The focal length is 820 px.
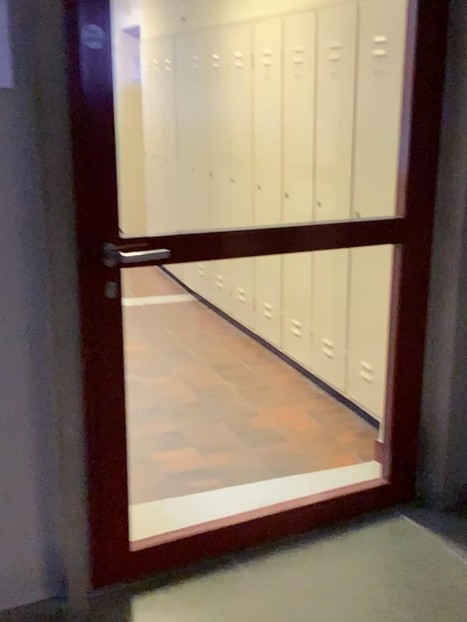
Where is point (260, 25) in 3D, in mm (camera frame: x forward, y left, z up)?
(4451, -147, 1555)

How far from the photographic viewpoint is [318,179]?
3969 mm

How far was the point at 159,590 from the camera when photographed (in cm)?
254

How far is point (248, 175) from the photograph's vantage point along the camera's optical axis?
4867 millimetres

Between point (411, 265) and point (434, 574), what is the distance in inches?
40.4

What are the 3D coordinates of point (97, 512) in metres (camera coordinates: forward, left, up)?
(2.51, 0.41, -0.61)

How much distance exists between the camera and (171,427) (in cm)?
375

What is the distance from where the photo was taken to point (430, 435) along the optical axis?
2.97 m

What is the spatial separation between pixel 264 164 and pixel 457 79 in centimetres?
206

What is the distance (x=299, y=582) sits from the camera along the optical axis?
2585 millimetres

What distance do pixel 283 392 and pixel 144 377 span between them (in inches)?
30.0

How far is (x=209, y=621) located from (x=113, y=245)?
112 cm

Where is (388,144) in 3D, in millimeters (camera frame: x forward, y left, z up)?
(3386, -644, 692)

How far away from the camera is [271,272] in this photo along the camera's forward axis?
4.72m

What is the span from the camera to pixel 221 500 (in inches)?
123

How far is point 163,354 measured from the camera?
488 cm

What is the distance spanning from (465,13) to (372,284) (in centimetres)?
143

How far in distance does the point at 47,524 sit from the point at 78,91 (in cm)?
121
